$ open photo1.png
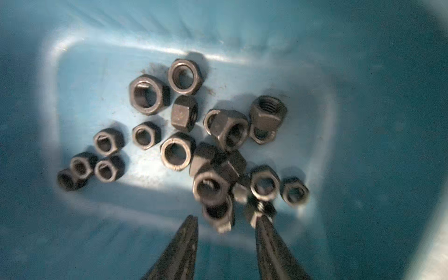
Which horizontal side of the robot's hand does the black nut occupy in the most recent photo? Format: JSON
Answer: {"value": "left"}
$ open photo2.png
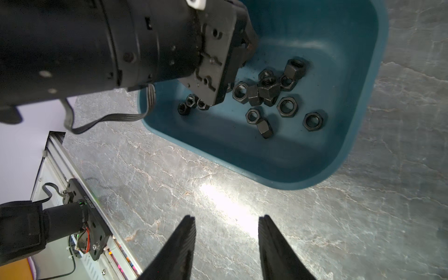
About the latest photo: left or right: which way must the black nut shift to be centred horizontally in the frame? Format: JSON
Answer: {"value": "left"}
